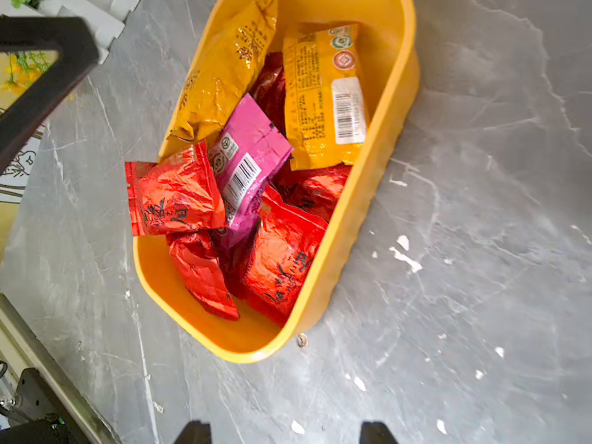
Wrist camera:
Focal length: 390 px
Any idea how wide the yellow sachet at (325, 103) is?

around 2 in

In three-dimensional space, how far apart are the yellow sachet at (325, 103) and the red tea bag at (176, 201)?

around 5 in

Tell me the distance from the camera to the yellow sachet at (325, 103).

around 10 in

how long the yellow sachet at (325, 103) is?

around 4 in

